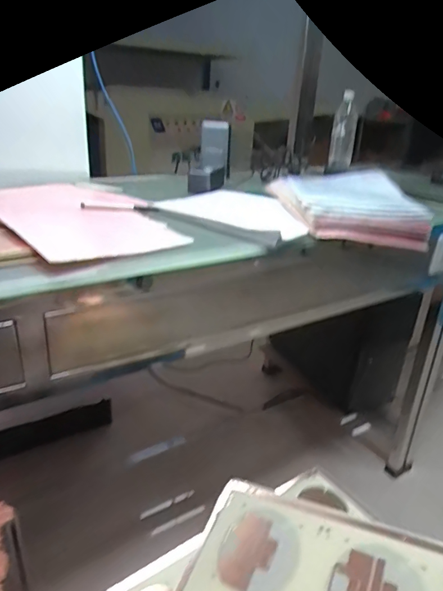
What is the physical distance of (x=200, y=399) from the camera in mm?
1566

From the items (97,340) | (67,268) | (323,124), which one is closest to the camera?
(67,268)

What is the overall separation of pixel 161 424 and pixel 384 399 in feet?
2.355

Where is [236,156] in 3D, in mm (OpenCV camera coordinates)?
(37, -349, 1115)

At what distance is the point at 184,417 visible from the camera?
1552 mm

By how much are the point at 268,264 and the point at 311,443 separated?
2.461 feet

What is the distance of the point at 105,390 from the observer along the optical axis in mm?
1257

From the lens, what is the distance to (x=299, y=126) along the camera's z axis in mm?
1274

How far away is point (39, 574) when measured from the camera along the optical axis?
3.108 ft

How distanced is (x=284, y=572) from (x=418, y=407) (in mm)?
936

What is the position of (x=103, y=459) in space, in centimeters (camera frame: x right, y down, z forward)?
(-29.7, 41.3, 112.0)

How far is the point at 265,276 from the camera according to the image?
704mm

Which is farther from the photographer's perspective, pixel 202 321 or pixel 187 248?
pixel 202 321

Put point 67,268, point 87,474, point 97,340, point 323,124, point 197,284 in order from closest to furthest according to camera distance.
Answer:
point 67,268 → point 97,340 → point 197,284 → point 87,474 → point 323,124

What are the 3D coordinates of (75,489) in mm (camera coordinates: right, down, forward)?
(-349, 464, 1061)

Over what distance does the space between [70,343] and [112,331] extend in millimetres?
65

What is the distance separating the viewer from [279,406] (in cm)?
126.8

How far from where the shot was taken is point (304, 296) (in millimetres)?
757

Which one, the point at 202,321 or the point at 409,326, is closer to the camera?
the point at 202,321

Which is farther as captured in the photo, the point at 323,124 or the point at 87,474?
the point at 323,124

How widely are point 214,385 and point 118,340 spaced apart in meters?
0.957

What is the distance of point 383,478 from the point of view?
3.994 feet

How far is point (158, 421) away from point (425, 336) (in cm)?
88.2
